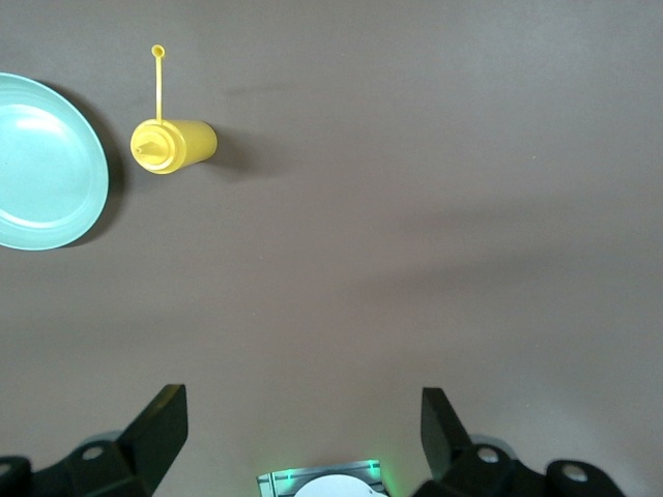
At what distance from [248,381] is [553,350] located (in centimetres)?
46.5

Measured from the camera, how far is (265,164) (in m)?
0.498

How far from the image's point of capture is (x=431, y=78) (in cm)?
48.3

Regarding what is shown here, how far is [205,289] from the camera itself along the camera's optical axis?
1.775 feet

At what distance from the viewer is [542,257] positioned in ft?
1.848

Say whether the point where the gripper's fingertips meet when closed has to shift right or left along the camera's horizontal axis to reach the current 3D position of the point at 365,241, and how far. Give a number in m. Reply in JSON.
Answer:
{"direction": "right", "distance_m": 0.052}

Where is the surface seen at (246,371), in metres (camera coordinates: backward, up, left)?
(-0.582, -0.176, 0.128)

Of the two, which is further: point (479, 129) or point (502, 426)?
point (502, 426)

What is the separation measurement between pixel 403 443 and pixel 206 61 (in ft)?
2.024

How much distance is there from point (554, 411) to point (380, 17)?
2.102ft

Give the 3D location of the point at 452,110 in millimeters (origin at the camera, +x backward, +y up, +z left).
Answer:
(-496, 174, -146)

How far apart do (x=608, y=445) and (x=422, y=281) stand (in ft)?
1.522

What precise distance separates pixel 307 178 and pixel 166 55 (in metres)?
0.213

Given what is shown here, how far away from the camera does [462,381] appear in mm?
615

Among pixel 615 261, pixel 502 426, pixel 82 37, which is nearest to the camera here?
pixel 82 37

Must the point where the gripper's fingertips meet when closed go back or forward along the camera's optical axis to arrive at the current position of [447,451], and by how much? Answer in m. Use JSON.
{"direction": "back", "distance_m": 0.049}

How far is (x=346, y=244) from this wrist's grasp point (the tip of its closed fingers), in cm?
38.0

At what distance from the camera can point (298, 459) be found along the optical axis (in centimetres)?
63.6

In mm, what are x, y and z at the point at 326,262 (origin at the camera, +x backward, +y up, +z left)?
(-542, -16, 10)

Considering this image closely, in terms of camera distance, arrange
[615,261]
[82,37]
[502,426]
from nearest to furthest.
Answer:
[82,37] < [615,261] < [502,426]

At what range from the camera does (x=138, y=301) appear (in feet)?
1.770

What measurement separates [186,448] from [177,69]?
0.540 metres

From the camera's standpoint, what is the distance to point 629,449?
681 millimetres

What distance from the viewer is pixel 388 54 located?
472 mm

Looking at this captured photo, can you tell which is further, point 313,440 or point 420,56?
point 313,440

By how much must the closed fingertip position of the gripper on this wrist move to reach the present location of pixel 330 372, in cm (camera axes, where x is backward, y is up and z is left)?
(-42.9, -12.1, -0.6)

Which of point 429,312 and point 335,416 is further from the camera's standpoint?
point 335,416
